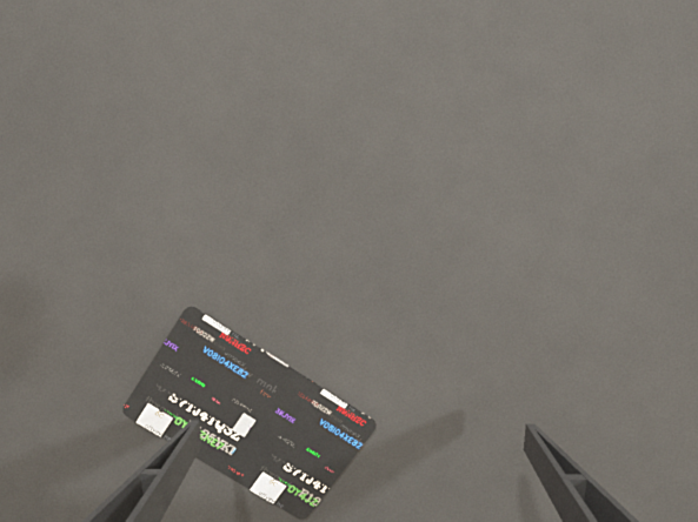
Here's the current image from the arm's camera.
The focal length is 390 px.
Prompt: Relative to where the hand is now, is the card @ 248,413 left or right?
Response: left

Prompt: I'm trying to aim at the spot at pixel 687,68 — tell me the sideways and up/down shift. (in centimetres)
Response: 10.6 to the right, 12.0 up

Prompt: left/right + up/down from the gripper's centerline to the spot at pixel 392,133
(in centimetres)
Response: 1.0 to the right, 9.9 up

